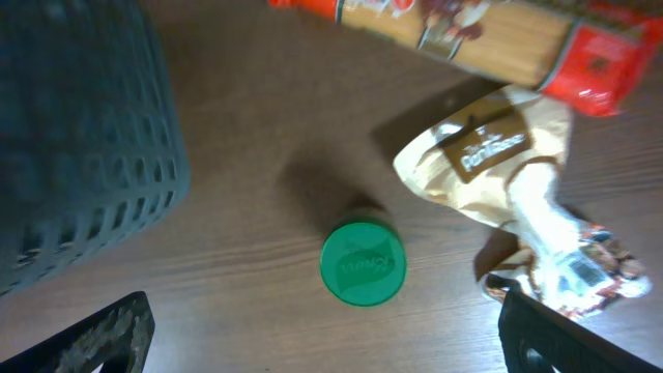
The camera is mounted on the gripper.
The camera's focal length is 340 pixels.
[INFO] point [653, 126] camera depth (cm): 29
[INFO] point [421, 178] camera depth (cm): 30
[INFO] distance from point [421, 178] to point [147, 120] (cm): 24
